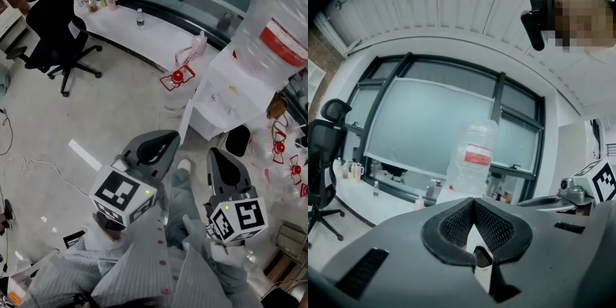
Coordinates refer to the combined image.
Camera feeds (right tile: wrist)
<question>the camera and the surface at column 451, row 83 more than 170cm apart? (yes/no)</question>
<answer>No.</answer>
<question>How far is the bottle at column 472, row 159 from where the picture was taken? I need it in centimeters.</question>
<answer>48.1cm.</answer>
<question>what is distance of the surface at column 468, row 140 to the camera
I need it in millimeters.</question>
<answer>489mm.</answer>
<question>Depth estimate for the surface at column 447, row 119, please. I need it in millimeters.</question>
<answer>1096mm.</answer>
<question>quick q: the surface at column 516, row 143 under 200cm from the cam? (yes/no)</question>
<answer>Yes.</answer>
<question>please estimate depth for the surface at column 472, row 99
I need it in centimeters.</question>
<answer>111.3cm.</answer>
